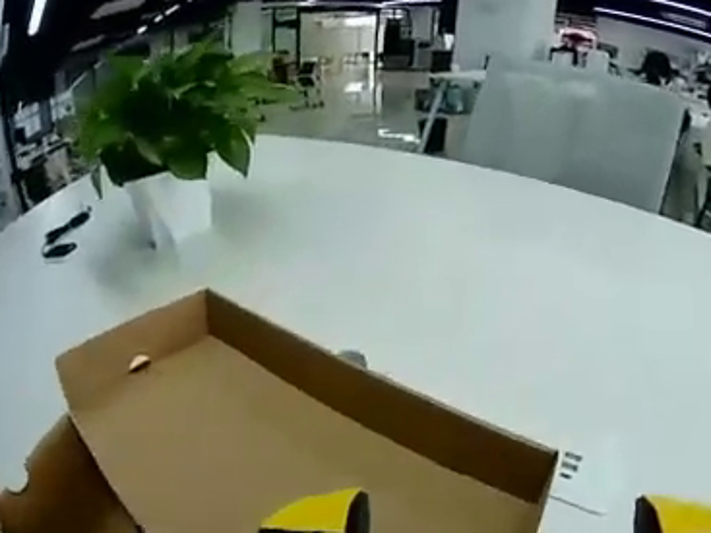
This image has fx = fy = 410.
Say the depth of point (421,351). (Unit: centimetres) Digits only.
37.4
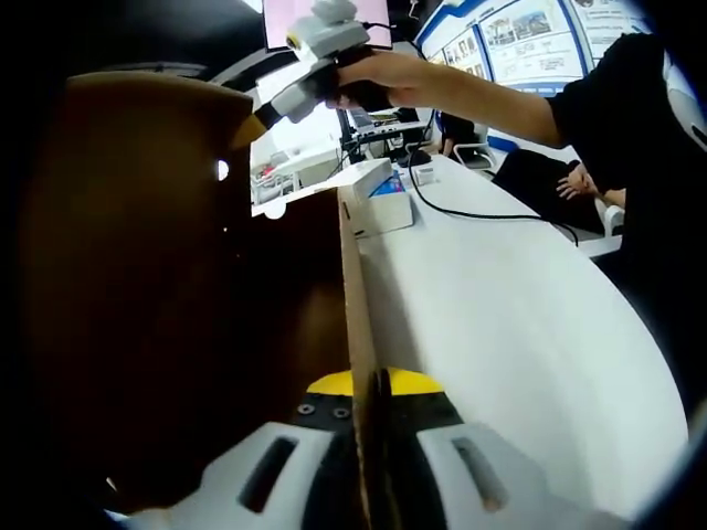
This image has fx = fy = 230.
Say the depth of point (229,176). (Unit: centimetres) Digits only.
19.9
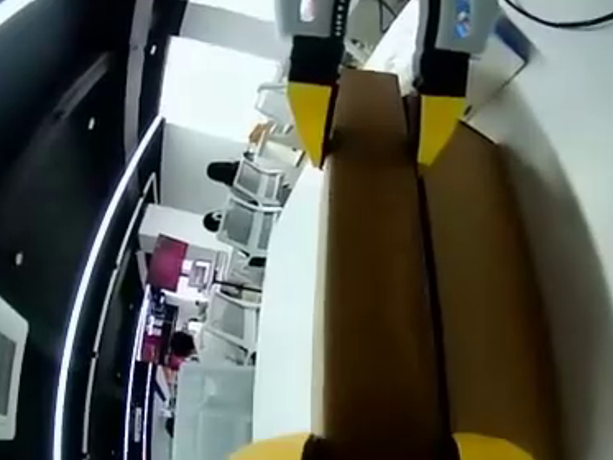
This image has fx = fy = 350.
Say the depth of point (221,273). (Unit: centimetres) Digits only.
377.4
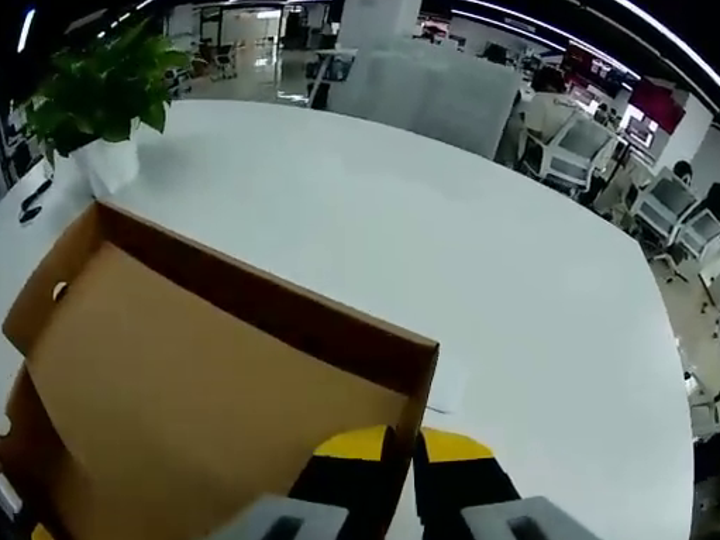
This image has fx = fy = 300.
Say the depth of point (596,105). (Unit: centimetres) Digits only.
182.0
